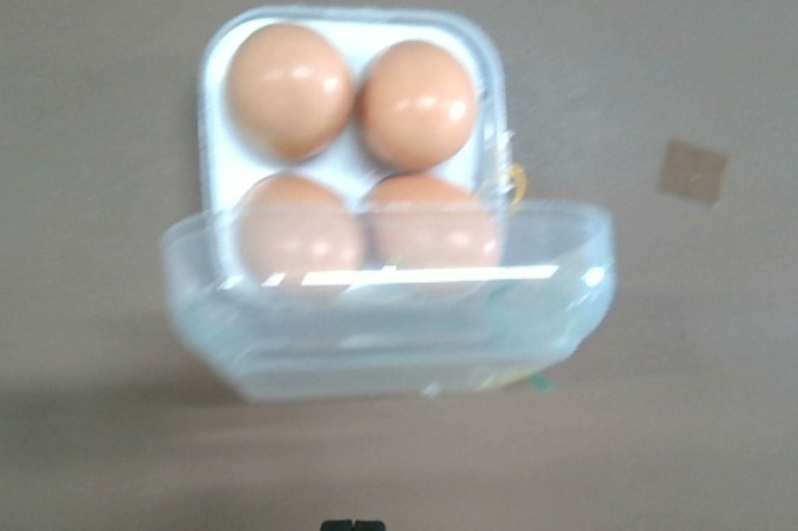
(1) Give me the width of the orange-brown egg at pixel (296,230), please. Round it.
Solution: ~4 centimetres
(2) Depth of the orange-brown egg at pixel (296,230) from the viewer? Round it.
Solution: ~22 centimetres
